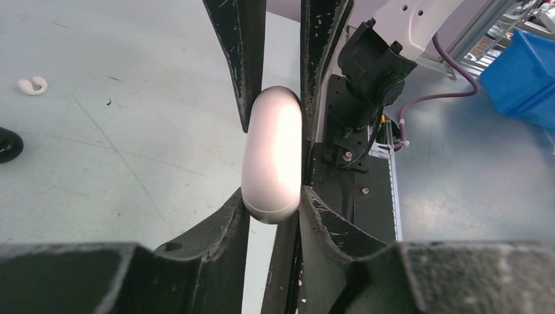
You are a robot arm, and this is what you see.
- For the next grasp on the stray white earbud seen at <23, 84>, shift left or shift right? Use a full sentence.
- To bring the tool in line with the stray white earbud seen at <23, 84>, nudge it left.
